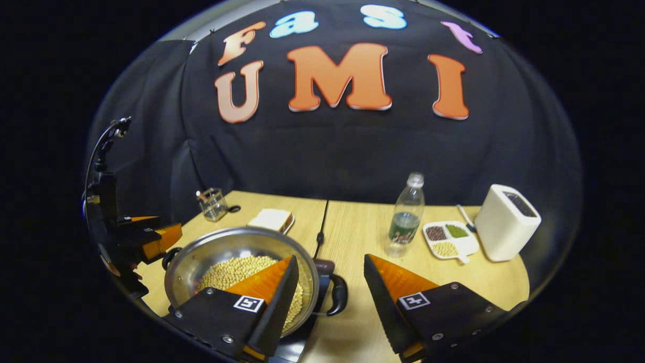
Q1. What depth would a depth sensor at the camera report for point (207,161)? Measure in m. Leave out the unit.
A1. 0.676

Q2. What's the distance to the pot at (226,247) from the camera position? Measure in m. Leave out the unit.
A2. 0.270

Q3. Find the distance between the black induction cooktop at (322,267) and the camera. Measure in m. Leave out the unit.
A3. 0.312

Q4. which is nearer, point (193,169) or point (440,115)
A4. point (440,115)

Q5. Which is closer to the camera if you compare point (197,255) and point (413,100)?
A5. point (197,255)

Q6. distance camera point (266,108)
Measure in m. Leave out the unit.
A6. 0.556

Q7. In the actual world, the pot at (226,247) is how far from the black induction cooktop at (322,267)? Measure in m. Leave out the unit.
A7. 0.201

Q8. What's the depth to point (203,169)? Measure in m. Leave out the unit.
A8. 0.698

